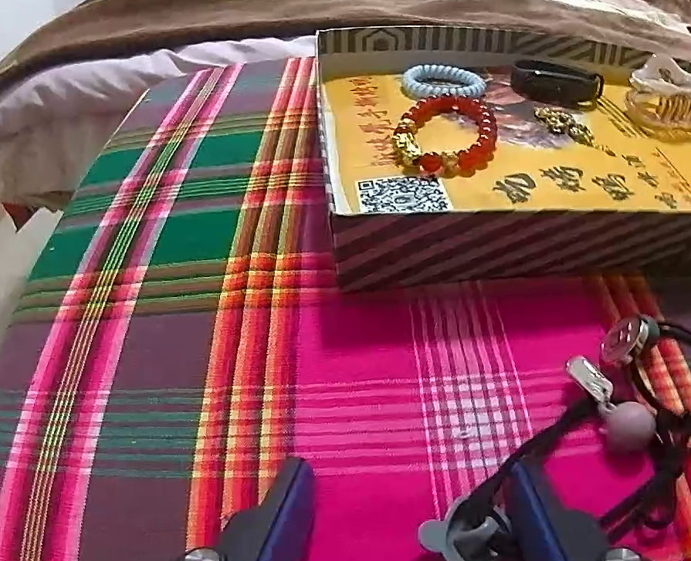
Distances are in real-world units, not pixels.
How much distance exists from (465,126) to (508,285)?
0.12 m

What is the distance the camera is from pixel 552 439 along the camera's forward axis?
0.12 meters

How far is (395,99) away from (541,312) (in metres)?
0.18

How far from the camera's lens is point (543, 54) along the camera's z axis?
1.043ft

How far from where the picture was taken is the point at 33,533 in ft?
0.36

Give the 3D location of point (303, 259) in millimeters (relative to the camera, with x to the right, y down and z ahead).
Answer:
(-17, -8, 185)

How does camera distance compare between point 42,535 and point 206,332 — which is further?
point 206,332

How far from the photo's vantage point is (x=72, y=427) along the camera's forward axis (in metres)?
0.14

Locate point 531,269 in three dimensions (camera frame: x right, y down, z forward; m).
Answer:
(0.069, -0.005, 0.168)

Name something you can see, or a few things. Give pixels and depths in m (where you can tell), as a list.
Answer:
- pale blue coil tie [444, 79]
- round dark charm [625, 337]: 0.136 m
- red bead bracelet [448, 133]
- mauve bead [633, 426]: 0.114 m
- plaid cloth [343, 345]: 0.154 m
- silver tag [591, 380]: 0.130 m

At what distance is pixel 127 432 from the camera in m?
0.14

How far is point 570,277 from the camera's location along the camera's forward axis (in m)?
0.17

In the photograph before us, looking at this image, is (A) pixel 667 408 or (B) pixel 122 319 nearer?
(A) pixel 667 408

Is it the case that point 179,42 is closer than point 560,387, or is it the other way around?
point 560,387

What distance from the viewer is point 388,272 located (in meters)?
0.16

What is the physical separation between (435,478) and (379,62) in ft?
0.95

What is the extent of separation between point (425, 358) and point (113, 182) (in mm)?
202

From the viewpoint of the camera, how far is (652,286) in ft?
0.55
